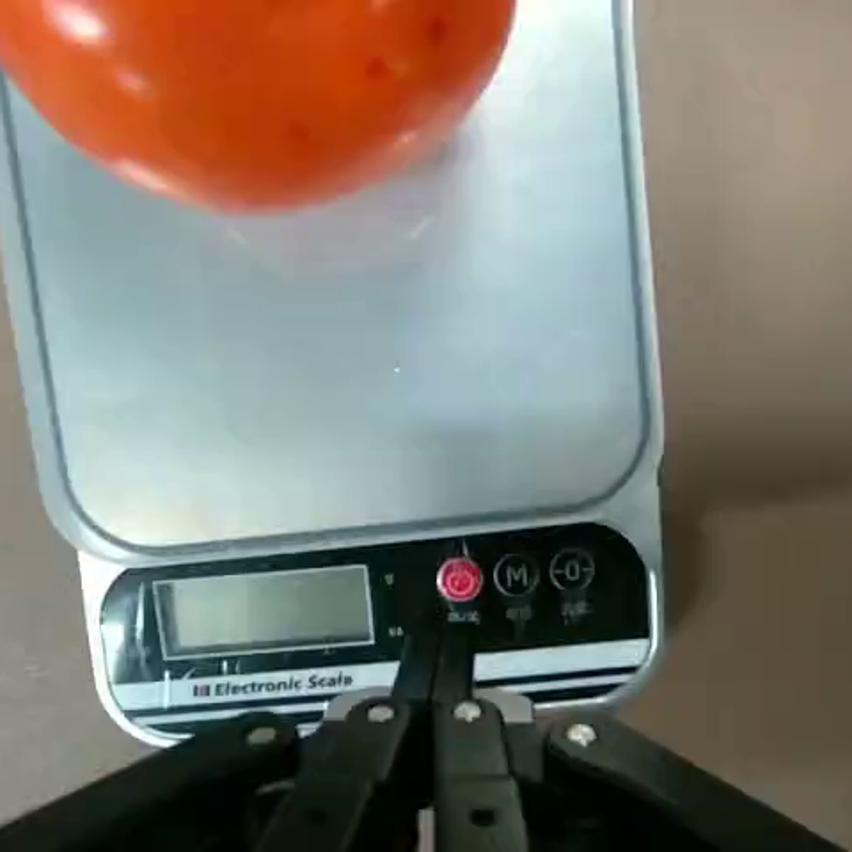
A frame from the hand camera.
Q: Find the true width of the red button. Use a full sentence.
A: Edge to edge, the red button spans 12 mm.
Q: Range to the tomato? Use a full sentence.
A: From the look of it, the tomato is 95 mm from the camera.
Q: Tell me the distance from the viewpoint to the scale. Use a full sentence.
A: The depth of the scale is 158 mm.
